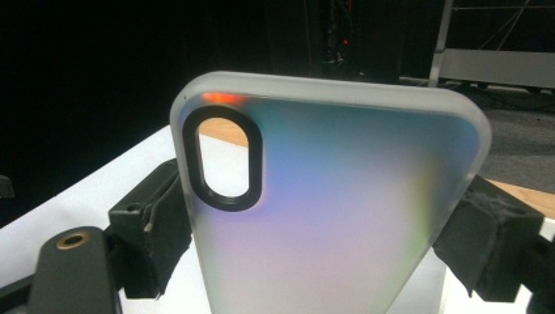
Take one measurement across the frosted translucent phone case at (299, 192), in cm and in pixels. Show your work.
Real span ≈ 6.9 cm
Endpoints: (183, 192), (464, 192)
Apparent span = 464 − 183 = 281 px
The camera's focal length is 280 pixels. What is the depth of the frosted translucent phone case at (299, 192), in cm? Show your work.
Depth = focal length × real span / apparent span = 280 × 6.9 / 281 = 6.9 cm
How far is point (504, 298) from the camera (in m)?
0.071
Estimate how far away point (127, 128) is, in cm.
119.6
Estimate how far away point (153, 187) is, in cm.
7.4
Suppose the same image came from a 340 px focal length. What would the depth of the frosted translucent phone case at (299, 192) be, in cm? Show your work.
Depth = focal length × real span / apparent span = 340 × 6.9 / 281 = 8.3 cm
